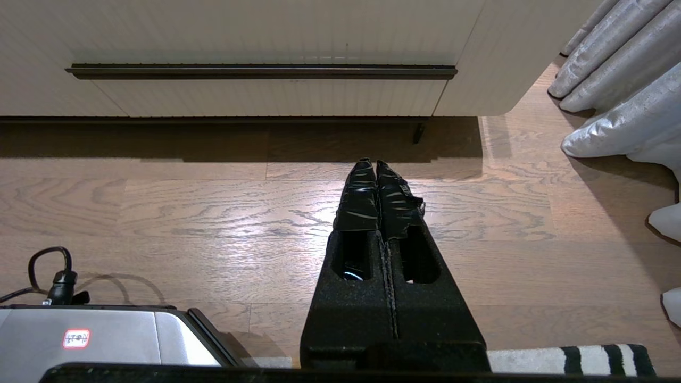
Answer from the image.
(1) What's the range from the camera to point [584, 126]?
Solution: 29.1 in
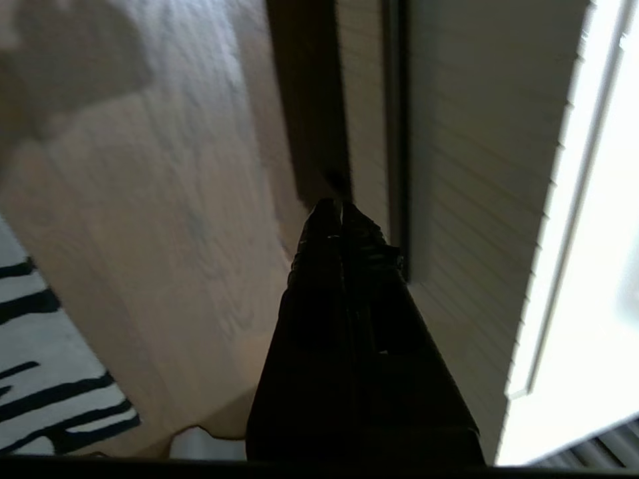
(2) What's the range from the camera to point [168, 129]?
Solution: 21.7 in
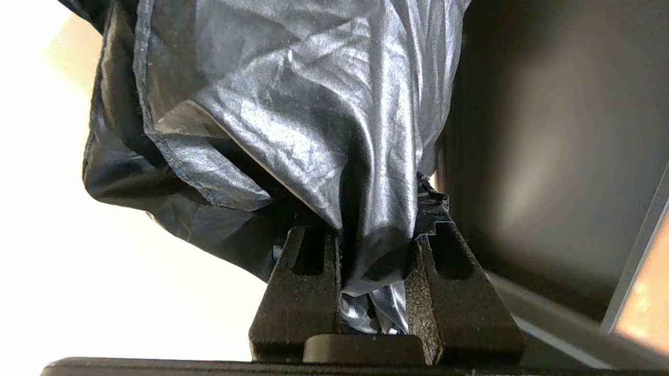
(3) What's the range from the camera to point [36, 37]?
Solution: 8.8 in
